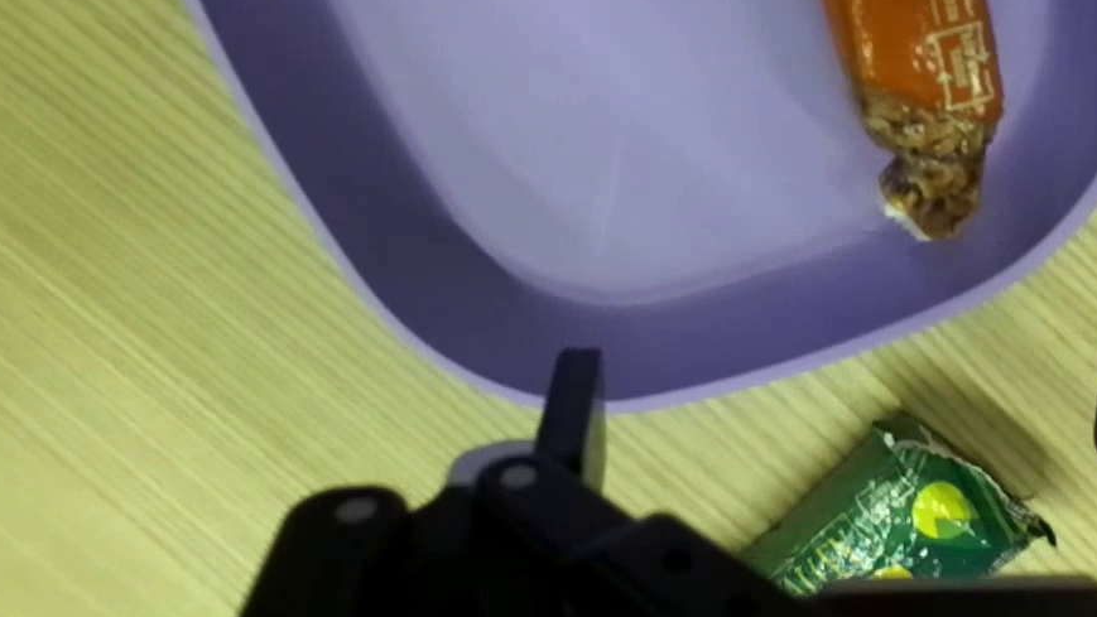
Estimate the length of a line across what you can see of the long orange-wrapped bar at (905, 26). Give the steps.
Actual size ≈ 2.9 cm
Edges: (834, 40), (987, 12)
Size in the image = sqrt((987 - 834)^2 + (40 - 12)^2) = 156 px
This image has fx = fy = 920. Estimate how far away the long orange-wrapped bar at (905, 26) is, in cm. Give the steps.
Depth = focal length * actual size / size in the image = 920 * 2.9 / 156 = 17.1 cm
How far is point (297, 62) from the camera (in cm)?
21.5
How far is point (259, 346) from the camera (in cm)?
26.9
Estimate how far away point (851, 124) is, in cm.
20.7
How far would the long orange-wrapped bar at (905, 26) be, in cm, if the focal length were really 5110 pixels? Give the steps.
Depth = focal length * actual size / size in the image = 5110 * 2.9 / 156 = 95.0 cm
